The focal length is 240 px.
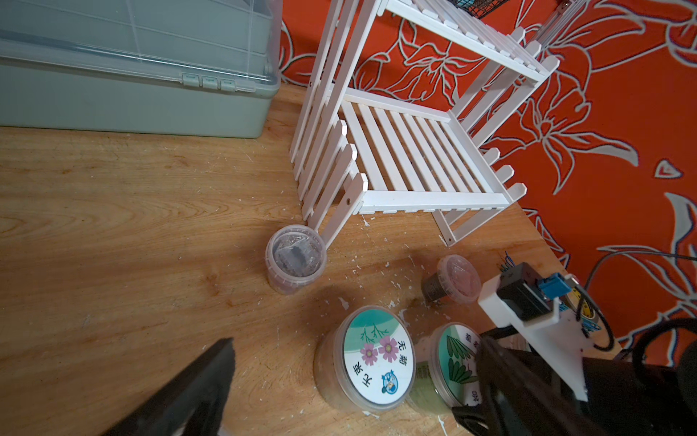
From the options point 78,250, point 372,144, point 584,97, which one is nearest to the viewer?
point 78,250

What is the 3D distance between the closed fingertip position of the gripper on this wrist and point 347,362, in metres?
0.143

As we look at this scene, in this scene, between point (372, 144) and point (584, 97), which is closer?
point (372, 144)

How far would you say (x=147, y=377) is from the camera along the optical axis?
22.4 centimetres

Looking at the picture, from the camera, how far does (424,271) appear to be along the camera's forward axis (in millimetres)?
426

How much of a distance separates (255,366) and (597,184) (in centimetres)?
84.1

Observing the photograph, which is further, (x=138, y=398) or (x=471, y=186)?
(x=471, y=186)

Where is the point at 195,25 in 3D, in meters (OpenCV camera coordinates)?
(-0.174, -0.192, 0.270)

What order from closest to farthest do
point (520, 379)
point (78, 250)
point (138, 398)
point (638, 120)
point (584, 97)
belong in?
point (520, 379) < point (138, 398) < point (78, 250) < point (638, 120) < point (584, 97)

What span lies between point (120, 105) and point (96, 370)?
27.6 cm

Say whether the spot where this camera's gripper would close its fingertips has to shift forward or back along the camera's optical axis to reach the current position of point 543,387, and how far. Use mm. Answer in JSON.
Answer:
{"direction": "back", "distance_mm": 29}

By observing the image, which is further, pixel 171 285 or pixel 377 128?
pixel 377 128

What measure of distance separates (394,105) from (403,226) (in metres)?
0.201

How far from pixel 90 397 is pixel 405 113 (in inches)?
19.23

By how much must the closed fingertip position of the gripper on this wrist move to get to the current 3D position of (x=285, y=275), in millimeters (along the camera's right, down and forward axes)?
(-71, 13, 163)

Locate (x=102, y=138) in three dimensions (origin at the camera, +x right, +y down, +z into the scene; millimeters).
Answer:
(-331, -89, 323)

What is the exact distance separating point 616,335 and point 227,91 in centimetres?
95.5

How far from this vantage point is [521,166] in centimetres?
77.6

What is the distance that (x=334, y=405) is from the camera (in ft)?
0.854

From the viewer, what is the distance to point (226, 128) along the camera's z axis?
1.266 ft

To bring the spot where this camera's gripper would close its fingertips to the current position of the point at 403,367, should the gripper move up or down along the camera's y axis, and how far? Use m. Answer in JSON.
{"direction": "down", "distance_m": 0.090}

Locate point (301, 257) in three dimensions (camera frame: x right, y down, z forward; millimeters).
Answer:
(-59, 51, 284)

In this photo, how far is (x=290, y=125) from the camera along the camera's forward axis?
487 millimetres

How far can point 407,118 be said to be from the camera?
0.420 metres

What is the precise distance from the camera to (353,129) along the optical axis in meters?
0.340

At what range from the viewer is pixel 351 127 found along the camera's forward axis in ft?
1.114

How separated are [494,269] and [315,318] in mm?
390
